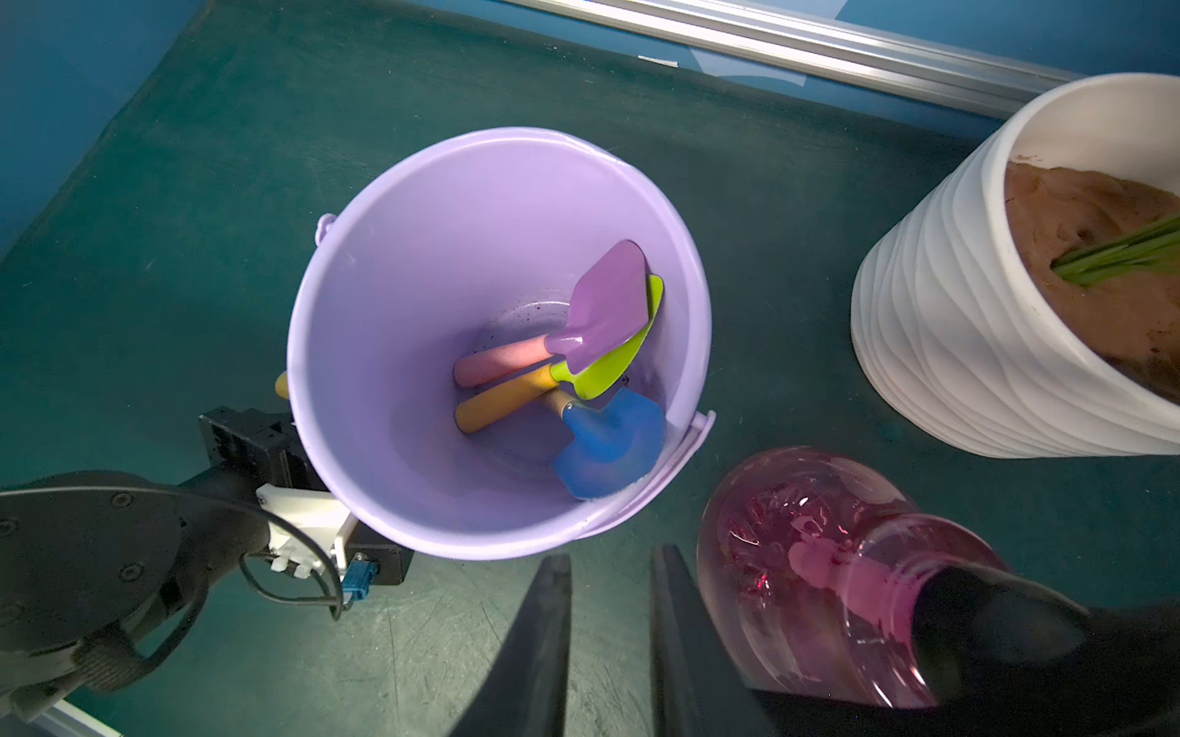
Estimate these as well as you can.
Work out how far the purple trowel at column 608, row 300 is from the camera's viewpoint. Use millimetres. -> 264 millimetres.
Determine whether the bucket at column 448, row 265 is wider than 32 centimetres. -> No.
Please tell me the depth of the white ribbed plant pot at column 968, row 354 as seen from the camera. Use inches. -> 9.7 inches.
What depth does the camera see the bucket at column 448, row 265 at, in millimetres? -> 294 millimetres.
